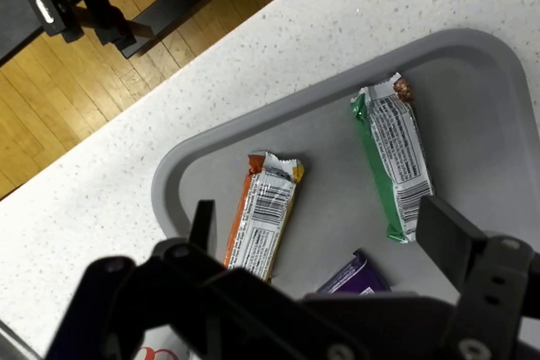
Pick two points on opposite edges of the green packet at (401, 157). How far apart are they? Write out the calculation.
Physical size ≈ 3.9 cm
Edges: (371, 166), (422, 152)
Size in the image = √((422 − 371)² + (166 − 152)²) = 53 px
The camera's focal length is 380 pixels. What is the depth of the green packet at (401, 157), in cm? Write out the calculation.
Distance = focal length × physical size ÷ size in the image = 380 × 3.9 ÷ 53 = 28.0 cm
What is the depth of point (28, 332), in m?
0.383
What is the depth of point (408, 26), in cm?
28.3
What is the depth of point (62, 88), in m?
1.174
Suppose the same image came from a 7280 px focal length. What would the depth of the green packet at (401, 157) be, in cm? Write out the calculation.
Distance = focal length × physical size ÷ size in the image = 7280 × 3.9 ÷ 53 = 535.7 cm
